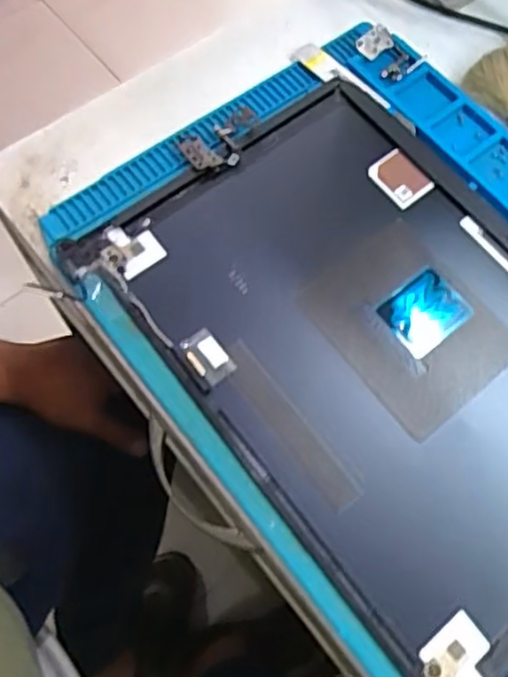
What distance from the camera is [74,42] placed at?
1.74 m

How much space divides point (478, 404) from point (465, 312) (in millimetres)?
61

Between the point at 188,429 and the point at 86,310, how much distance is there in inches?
4.11

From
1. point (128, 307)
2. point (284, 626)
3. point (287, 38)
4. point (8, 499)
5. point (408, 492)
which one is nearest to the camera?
point (408, 492)

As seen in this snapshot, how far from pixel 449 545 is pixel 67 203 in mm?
335

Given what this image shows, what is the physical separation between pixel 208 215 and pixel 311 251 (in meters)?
0.08

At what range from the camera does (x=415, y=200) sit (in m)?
0.48

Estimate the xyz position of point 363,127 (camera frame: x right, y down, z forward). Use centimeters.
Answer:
(8.2, -15.8, 49.8)

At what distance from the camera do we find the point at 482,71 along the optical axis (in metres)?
0.50

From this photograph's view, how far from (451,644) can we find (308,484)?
11.2cm

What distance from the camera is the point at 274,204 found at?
484 millimetres

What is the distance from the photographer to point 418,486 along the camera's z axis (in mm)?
412

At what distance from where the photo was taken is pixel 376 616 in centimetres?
39.0

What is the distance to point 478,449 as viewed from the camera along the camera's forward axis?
416mm

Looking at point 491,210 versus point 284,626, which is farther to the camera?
point 284,626

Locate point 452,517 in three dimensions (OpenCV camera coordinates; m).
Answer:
(0.115, 0.102, 0.406)

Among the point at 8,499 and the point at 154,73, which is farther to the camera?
the point at 8,499

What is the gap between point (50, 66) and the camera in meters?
1.71

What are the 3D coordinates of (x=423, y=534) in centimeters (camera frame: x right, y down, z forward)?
(9.7, 11.1, 40.3)

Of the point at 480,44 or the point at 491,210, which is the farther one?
the point at 480,44

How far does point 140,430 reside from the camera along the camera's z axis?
69.5 centimetres

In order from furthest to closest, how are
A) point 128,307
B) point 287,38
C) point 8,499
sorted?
point 8,499 > point 287,38 > point 128,307

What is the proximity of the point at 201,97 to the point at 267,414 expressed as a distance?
257mm
